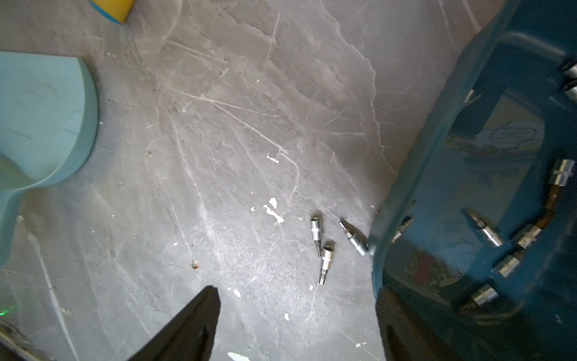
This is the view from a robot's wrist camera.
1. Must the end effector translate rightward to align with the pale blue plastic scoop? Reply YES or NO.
NO
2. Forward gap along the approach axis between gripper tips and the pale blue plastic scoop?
155 mm
